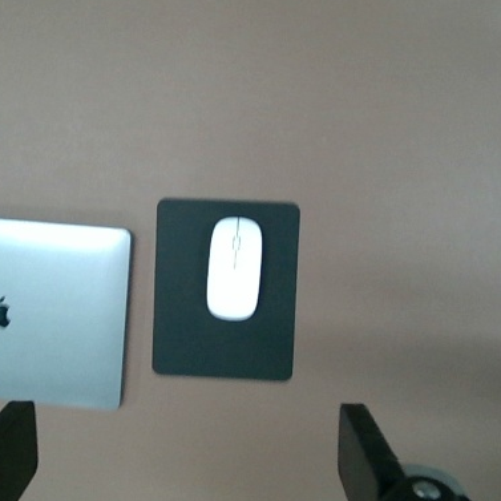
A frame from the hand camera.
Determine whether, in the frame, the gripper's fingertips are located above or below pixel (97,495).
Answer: above
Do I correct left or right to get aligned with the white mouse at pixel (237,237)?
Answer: right
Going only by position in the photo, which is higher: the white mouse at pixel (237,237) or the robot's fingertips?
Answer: the white mouse at pixel (237,237)
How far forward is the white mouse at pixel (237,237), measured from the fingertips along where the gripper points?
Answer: about 426 millimetres
